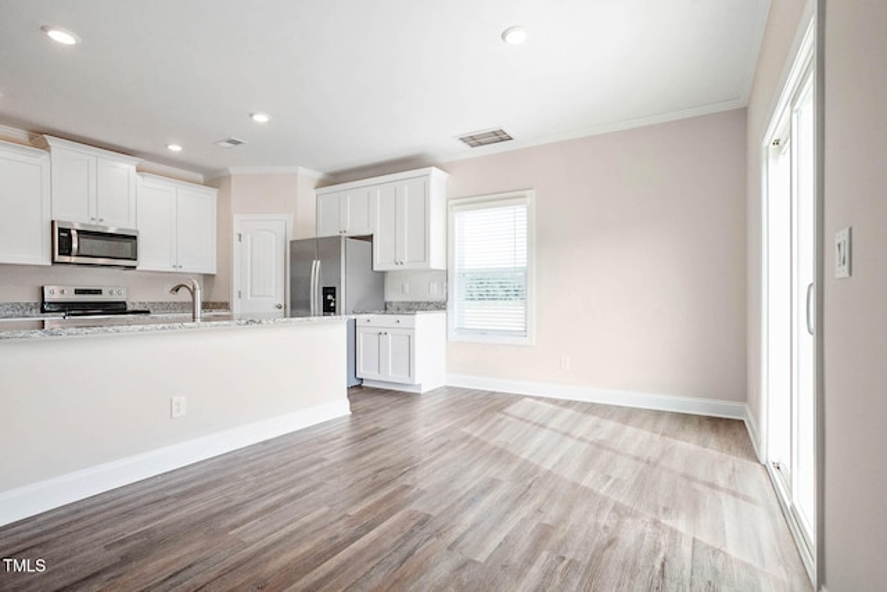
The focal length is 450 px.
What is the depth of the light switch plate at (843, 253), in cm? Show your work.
Endpoints: (843, 228), (842, 278)
Real size ≈ 13.5 cm
Size in the image = √((843 - 842)² + (278 - 228)²) = 50 px
Distance = focal length × real size / size in the image = 450 × 13.5 / 50 = 121.5 cm
